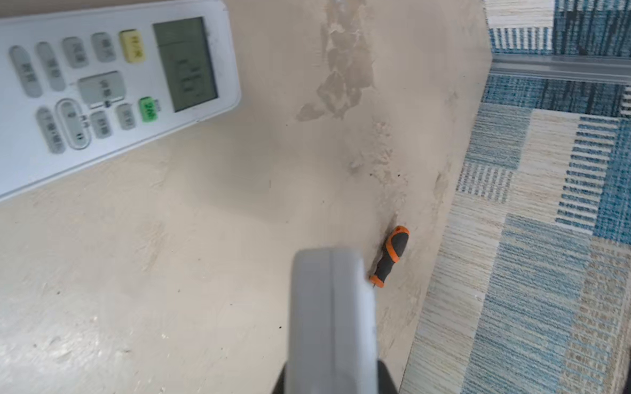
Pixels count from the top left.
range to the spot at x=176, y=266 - 22 cm
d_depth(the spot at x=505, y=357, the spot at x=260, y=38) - 44 cm
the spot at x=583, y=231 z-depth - 63 cm
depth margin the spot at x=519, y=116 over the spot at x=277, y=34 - 49 cm
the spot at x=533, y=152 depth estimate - 70 cm
